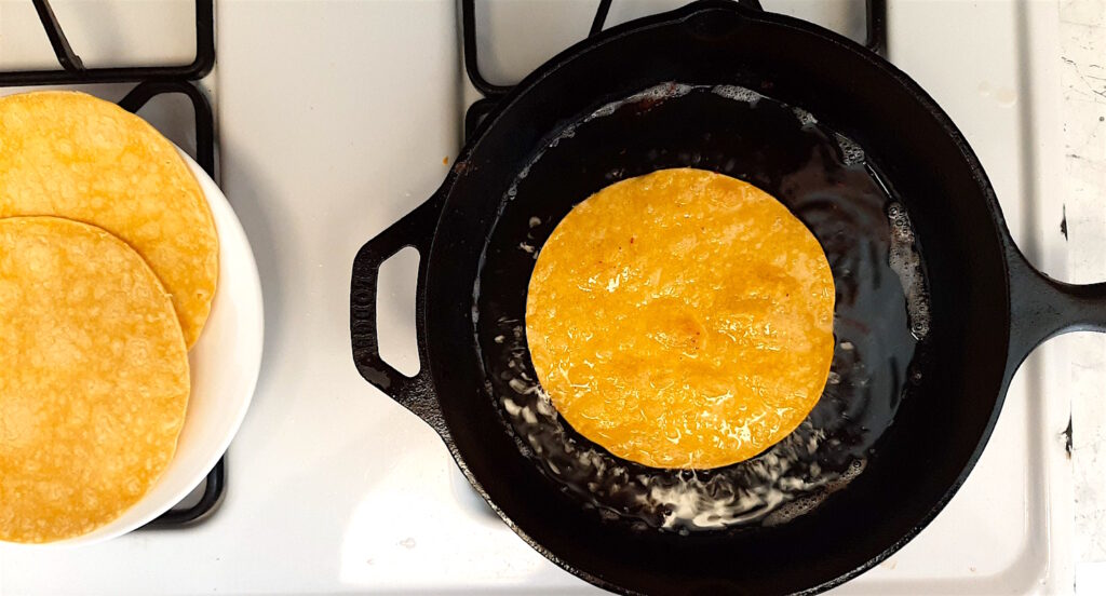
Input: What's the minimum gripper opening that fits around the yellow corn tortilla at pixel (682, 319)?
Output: Probably around 6.0 inches.
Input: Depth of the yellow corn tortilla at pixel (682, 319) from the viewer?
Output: Somewhere near 21.5 inches.
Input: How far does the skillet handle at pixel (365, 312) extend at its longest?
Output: close to 3.1 inches
